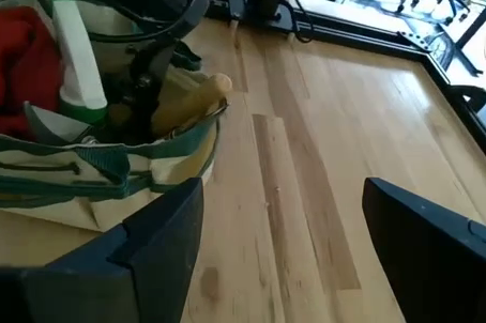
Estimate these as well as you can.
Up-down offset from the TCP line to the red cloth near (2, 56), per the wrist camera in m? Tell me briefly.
It's 0.025 meters up.

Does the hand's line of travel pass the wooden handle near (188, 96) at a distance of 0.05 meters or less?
No.

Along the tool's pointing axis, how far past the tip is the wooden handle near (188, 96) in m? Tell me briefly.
That'd be 0.152 meters.

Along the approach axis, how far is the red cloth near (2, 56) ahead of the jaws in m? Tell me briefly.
Approx. 0.116 meters.

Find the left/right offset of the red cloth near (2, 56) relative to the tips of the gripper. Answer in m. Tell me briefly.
0.167 meters left, more or less.

